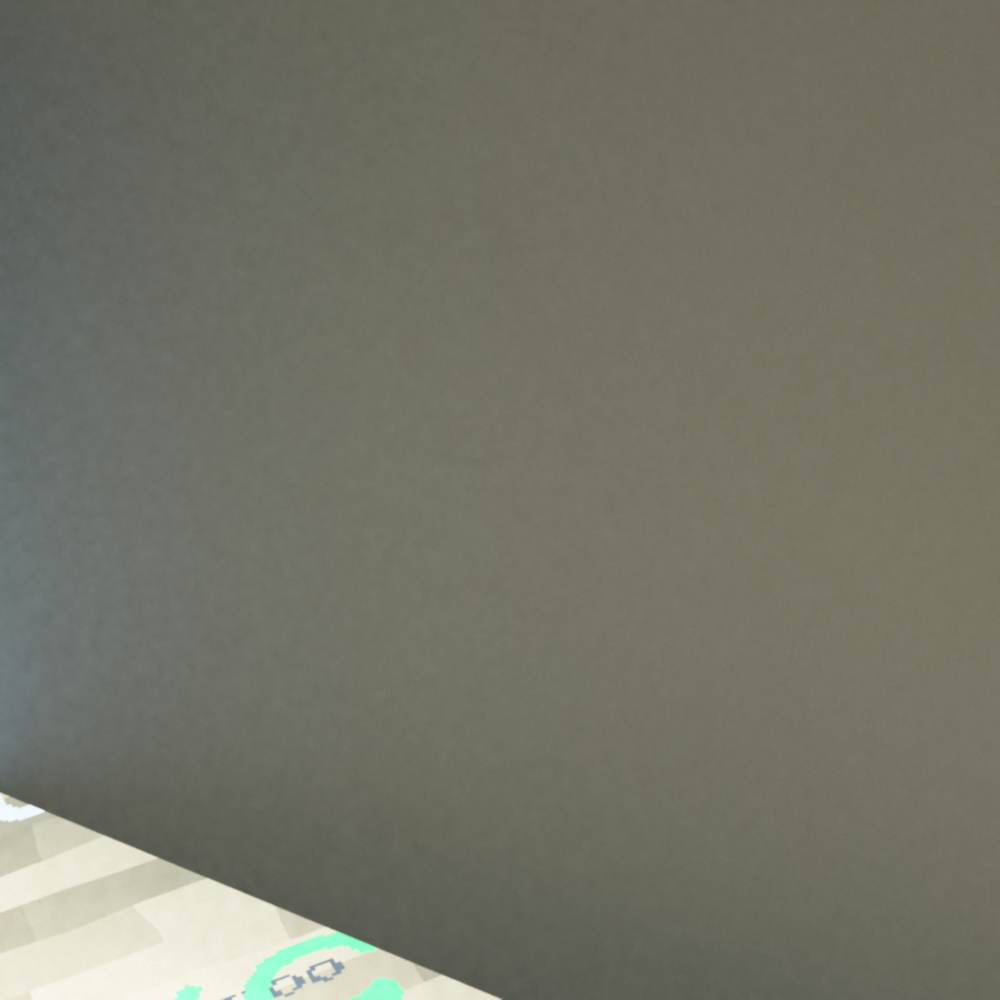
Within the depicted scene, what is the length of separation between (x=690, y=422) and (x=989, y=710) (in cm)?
4.6

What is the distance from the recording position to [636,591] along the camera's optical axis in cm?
35.4

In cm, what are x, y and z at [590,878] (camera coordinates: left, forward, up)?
(-1.2, 38.5, -4.8)

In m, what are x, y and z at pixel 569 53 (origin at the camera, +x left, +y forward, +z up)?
(-0.007, 0.322, 0.048)

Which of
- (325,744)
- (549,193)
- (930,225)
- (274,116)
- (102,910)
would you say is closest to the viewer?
(930,225)

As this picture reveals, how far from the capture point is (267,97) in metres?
0.361

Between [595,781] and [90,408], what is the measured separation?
9.4 cm

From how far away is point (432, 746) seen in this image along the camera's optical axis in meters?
0.397

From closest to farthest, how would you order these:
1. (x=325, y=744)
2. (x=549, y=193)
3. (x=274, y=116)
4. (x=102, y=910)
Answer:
(x=549, y=193)
(x=274, y=116)
(x=325, y=744)
(x=102, y=910)

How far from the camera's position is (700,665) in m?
0.351

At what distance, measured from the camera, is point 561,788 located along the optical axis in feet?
1.250

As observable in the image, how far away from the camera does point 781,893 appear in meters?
0.360

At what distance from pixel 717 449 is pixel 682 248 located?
0.079ft

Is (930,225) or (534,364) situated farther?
(534,364)

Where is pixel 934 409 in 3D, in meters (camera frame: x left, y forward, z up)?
(-0.044, 0.308, 0.009)

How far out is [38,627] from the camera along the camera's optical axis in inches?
17.96

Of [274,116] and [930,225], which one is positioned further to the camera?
[274,116]

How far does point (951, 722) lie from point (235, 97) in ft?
0.380

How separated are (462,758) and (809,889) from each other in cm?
5.7

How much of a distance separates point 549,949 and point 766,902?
0.151 ft

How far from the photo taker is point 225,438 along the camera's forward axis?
15.71 inches

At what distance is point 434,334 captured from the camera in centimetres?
35.9

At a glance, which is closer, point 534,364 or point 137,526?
point 534,364
